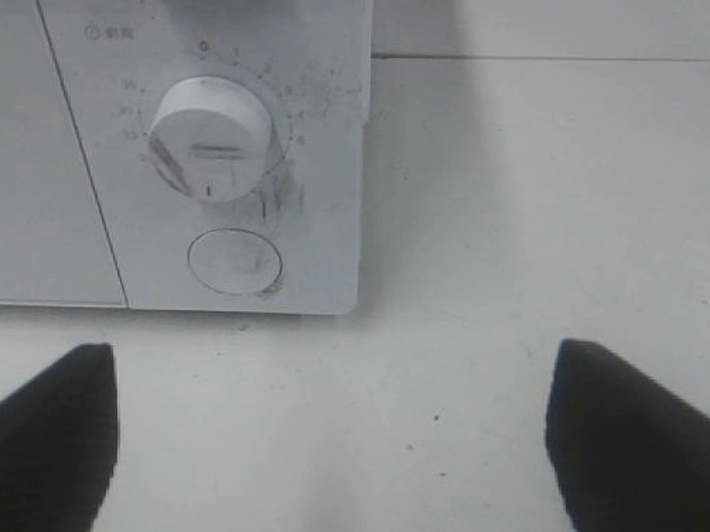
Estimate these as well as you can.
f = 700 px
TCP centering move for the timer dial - Left 3.4 cm, then up 1.5 cm
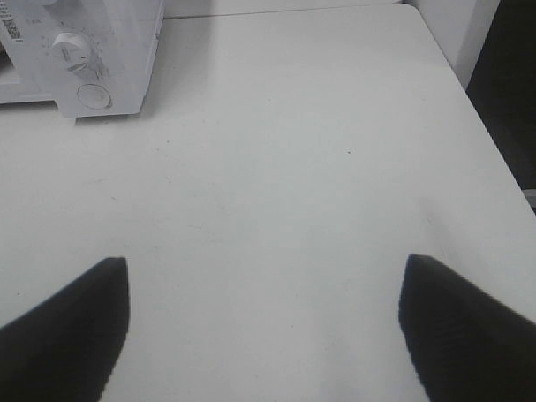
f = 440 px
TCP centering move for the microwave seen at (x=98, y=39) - Left 16.1 cm, then up 3.8 cm
